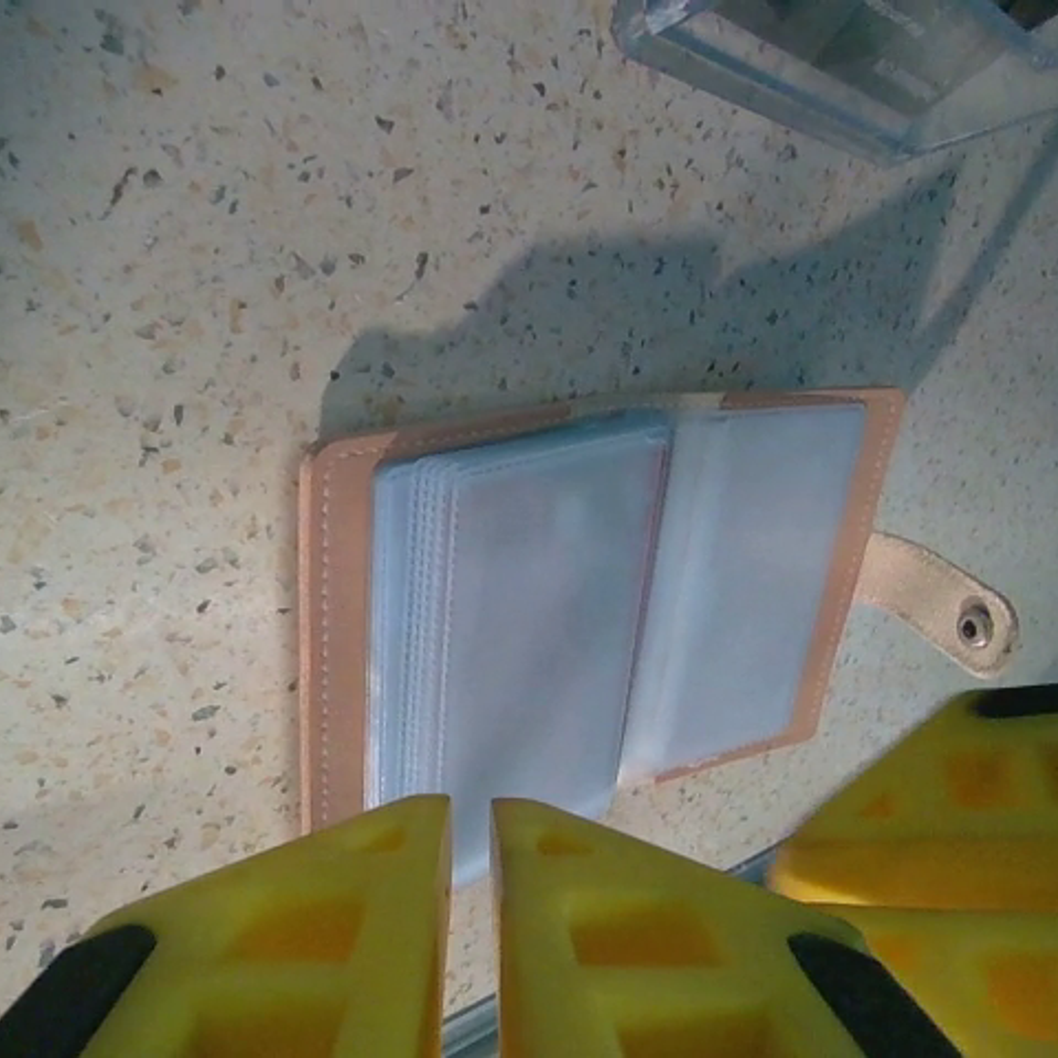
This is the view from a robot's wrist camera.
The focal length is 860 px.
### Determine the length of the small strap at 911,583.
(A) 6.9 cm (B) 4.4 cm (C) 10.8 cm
B

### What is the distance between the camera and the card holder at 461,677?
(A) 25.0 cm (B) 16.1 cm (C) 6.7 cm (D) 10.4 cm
B

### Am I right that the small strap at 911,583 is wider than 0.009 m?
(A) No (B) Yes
B

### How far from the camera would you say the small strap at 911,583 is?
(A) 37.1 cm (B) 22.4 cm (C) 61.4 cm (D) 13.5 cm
B

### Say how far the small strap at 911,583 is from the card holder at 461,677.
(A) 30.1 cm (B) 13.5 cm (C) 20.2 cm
B

